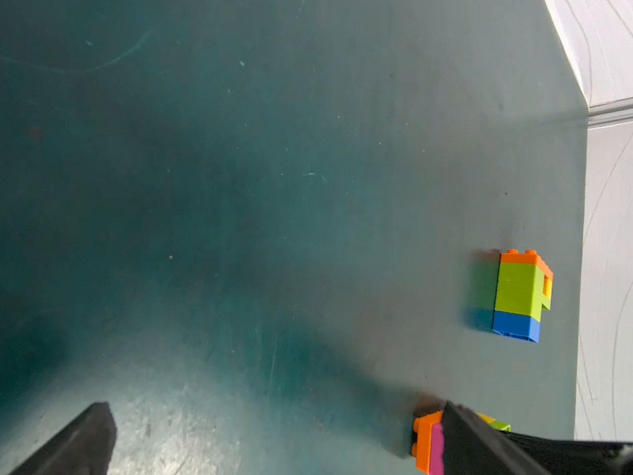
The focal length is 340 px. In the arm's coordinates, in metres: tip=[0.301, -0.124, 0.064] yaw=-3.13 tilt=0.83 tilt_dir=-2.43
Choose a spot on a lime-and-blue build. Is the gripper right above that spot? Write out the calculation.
Lime-and-blue build: at (523, 297)
Where the gripper would land: (196, 373)
Error right in the picture ≈ 0.322 m
Error up in the picture ≈ 0.001 m
Picture right, in the arm's axes = (cos(yaw), sin(yaw)) = (cos(-3.13), sin(-3.13)) = (-1.000, -0.012)
Picture up, in the arm's axes = (-sin(yaw), cos(yaw)) = (0.012, -1.000)
Move = error right * picture right + error up * picture up = 0.322 * (-1.000, -0.012) + 0.001 * (0.012, -1.000) = (-0.322, -0.005) m
Target = tip + move = (0.301, -0.124) + (-0.322, -0.005) = (-0.021, -0.129) m
Length of the move = sqrt((-0.322)^2 + (-0.005)^2) = 0.322 m
Lined up (within 0.02 m)? 0.322 >= 0.02, so no
